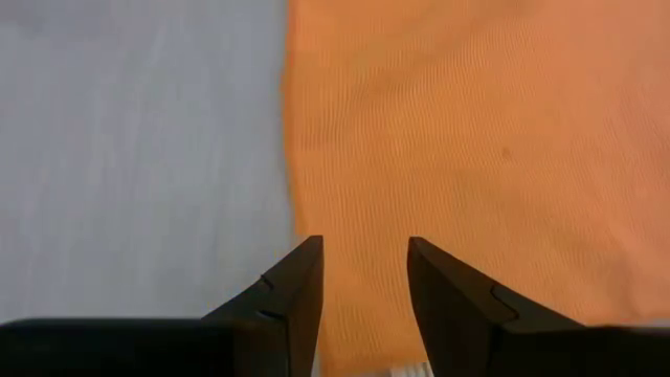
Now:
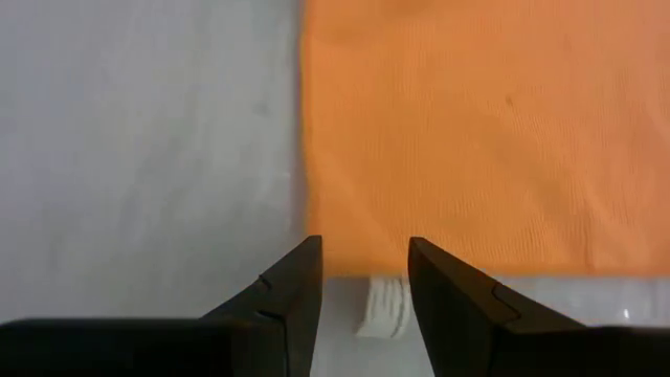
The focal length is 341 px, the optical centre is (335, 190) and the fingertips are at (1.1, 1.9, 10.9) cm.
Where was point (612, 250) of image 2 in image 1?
[659, 291]
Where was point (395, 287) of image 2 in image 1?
[419, 375]
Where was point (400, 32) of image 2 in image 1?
[382, 112]
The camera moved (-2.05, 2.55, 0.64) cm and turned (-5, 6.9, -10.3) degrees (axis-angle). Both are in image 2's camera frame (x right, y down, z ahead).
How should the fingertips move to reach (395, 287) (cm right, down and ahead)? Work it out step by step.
Same point in image 1: (419, 375)
Lens distortion: small
Corrected for the turn = (419, 375) rotated by (5, -6.9, 10.3) degrees = (345, 343)
Shift in y = 343 - 287 = 56 px
Pixels from centre = 343 - 190 = 153 px
Depth = (focal length * move down - pixels from centre * move ahead) / shift = (341 * 2.55 - 153 * 0.64) / 56 = (869.55 - 97.92) / 56 = 771.63 / 56 = 13.8 cm
Right of the camera = (x - centre x) * depth / focal length = (395 - 335) * 13.8 / 341 = 2.4 cm
Down from the camera = (y - centre y) * depth / focal length = (287 - 190) * 13.8 / 341 = 3.9 cm
From the fingertips = (right, down, depth) - fingertips = (2.4, 3.9, 13.8) - (1.1, 1.9, 10.9) = (1.3, 2.0, 2.9) cm
Between the fingers? no
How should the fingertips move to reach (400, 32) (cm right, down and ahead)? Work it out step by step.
Same point in image 1: (382, 112)
Lens distortion: small
Corrected for the turn = (382, 112) rotated by (5, -6.9, 10.3) degrees = (357, 87)
Shift in y = 87 - 32 = 55 px
Pixels from centre = 87 - 190 = -103 px
Depth = (focal length * move down - pixels from centre * move ahead) / shift = (341 * 2.55 - (-103) * 0.64) / 55 = (869.55 - (-65.92)) / 55 = 935.47 / 55 = 17.0 cm
Right of the camera = (x - centre x) * depth / focal length = (400 - 335) * 17.0 / 341 = 3.2 cm
Down from the camera = (y - centre y) * depth / focal length = (32 - 190) * 17.0 / 341 = -7.9 cm
From the fingertips = (right, down, depth) - fingertips = (3.2, -7.9, 17.0) - (1.1, 1.9, 10.9) = (2.1, -9.8, 6.1) cm
Between the fingers? no
